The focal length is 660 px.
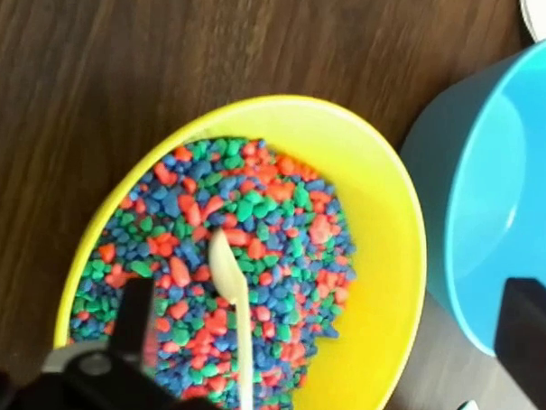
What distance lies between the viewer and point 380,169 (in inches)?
11.25

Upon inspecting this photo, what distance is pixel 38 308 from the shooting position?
0.267m

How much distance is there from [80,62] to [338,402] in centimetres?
19.1

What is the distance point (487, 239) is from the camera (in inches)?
17.22

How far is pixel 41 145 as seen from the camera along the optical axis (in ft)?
0.836

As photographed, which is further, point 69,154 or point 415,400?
point 415,400

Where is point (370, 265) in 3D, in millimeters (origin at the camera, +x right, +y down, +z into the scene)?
(45, 28, 317)

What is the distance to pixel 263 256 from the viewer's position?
0.278 meters

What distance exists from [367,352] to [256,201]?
3.84 inches

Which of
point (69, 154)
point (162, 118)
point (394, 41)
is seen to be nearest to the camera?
point (69, 154)

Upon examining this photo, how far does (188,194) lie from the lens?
0.257 metres

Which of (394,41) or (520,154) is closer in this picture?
(394,41)

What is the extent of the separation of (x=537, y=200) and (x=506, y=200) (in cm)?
1.9

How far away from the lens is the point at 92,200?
27.2 centimetres

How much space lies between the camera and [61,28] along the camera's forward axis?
25.1 centimetres

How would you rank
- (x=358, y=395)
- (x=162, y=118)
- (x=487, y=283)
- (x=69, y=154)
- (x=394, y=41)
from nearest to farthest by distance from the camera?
1. (x=69, y=154)
2. (x=162, y=118)
3. (x=358, y=395)
4. (x=394, y=41)
5. (x=487, y=283)

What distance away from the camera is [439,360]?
1.460 feet

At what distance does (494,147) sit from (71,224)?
0.270 m

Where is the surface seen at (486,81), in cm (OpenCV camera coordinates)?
(10.0, -5.8, 32.8)

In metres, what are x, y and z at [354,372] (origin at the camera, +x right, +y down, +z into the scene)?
(0.038, 0.079, 0.316)

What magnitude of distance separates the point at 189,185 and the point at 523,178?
26.9cm

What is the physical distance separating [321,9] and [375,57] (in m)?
0.044
